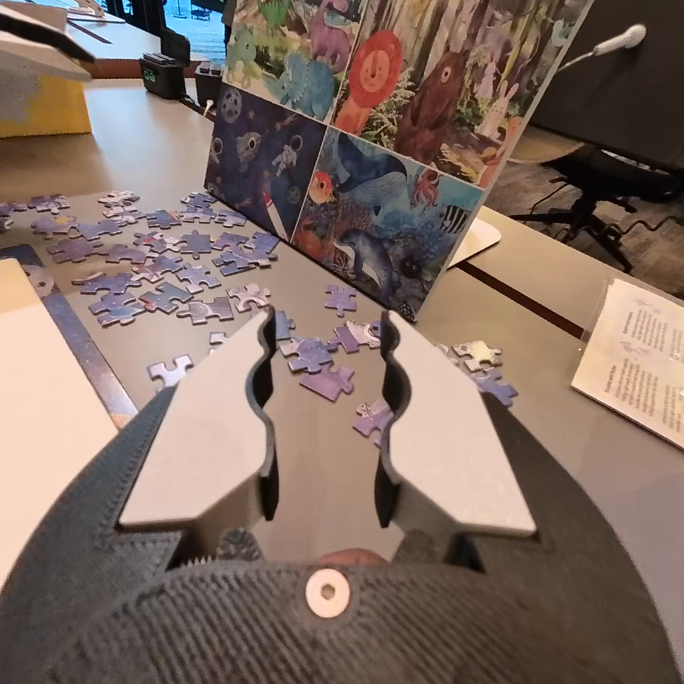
Operator: Check if the spot at 279,536 is closer to camera than the spot at 603,223. Return JSON.
Robot: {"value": true}
Operator: What distance separates the spot at 660,466 from the camera? I need it in millimetres. Return JSON.
Robot: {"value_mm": 243}
Operator: How far does the spot at 357,549 sit from the spot at 56,369? I need it in millimetres. Return JSON.
Robot: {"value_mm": 210}
Operator: Which is closer to where the photo was taken from, the spot at 292,102 or the spot at 357,549? Return JSON.
Robot: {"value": "spot at 357,549"}
Operator: Is the spot at 56,369 in excess of 500 millimetres from the lens? Return JSON.
Robot: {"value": false}
